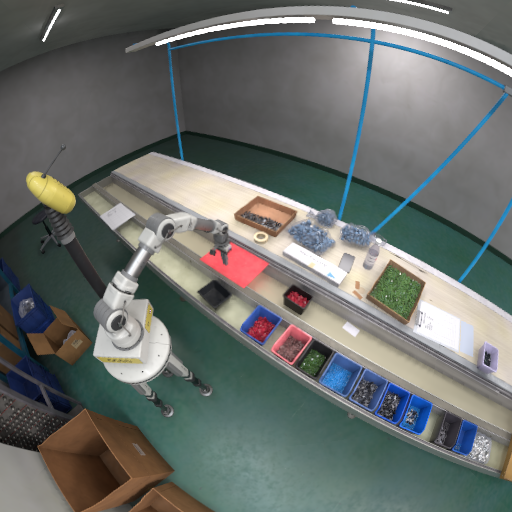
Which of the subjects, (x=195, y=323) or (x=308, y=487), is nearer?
(x=308, y=487)

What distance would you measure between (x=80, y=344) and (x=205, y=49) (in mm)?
5333

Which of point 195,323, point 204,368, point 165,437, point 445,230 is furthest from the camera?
point 445,230

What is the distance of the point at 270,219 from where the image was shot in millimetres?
1571

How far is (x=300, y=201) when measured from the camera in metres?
3.192

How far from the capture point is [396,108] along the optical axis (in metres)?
2.514

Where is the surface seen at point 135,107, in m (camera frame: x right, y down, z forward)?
(-2.558, -3.152, 4.051)

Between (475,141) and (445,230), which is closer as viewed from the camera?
(475,141)

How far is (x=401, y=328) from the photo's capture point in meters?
1.006

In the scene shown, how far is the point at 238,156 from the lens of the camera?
14.080 ft

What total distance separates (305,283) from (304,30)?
3752mm

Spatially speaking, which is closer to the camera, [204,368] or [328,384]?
[328,384]

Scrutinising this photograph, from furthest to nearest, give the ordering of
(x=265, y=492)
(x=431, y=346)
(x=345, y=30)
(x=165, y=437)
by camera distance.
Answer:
(x=345, y=30) > (x=165, y=437) > (x=265, y=492) > (x=431, y=346)

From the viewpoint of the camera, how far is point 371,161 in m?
3.258

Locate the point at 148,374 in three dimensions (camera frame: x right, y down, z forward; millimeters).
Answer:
(-426, 470, 820)

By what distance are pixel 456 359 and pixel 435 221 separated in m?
2.967

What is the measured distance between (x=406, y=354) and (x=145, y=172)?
2579 millimetres

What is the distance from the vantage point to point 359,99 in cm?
277.1

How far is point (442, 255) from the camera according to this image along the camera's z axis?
2.488 metres

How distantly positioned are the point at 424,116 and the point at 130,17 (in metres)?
4.431

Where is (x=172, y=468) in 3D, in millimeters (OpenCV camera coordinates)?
(-546, 1389, 1092)

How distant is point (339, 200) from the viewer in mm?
3244

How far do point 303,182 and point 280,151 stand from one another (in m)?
1.072
